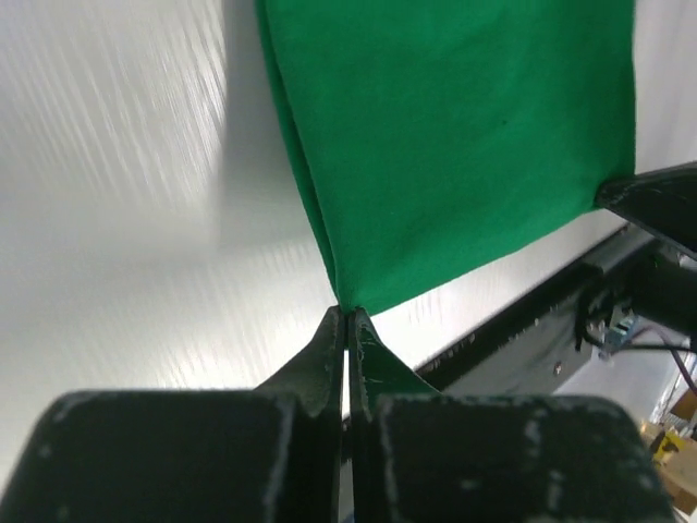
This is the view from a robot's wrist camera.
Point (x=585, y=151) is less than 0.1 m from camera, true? no
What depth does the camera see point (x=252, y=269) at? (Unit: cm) 17.4 cm
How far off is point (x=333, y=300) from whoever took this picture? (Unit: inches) 8.2 in
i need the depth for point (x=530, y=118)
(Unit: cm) 22.6 cm
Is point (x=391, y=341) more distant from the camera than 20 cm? yes
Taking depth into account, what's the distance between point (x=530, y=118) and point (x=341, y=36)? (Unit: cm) 12.3 cm
